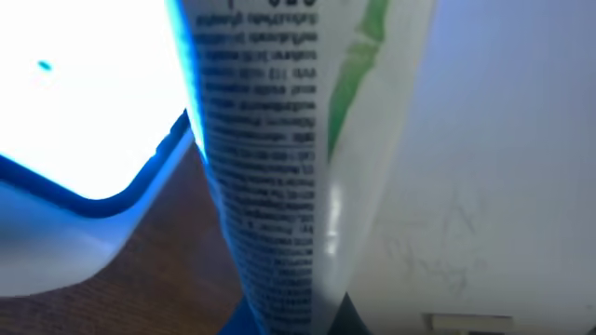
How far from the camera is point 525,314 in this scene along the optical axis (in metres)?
0.455

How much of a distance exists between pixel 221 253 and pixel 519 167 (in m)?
0.250

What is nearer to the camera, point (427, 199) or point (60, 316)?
point (60, 316)

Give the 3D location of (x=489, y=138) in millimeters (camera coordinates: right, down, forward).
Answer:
(138, -20, 214)

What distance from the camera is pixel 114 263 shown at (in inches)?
6.67

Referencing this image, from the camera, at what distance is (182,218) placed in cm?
22.3

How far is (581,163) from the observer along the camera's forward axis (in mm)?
222

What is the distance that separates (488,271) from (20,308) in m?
0.442

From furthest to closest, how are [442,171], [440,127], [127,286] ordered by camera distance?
1. [442,171]
2. [440,127]
3. [127,286]

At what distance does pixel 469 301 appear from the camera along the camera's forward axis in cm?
44.8

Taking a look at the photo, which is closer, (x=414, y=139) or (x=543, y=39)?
(x=543, y=39)

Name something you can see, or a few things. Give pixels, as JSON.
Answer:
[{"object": "lit scanner", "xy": [74, 111]}]

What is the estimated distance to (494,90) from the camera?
185mm

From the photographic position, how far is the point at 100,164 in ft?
0.328

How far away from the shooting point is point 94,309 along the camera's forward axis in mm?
157

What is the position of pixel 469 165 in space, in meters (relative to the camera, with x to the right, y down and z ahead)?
(0.138, -0.001, 0.237)

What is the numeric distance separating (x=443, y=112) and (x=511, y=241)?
211mm

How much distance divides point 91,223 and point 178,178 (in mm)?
129
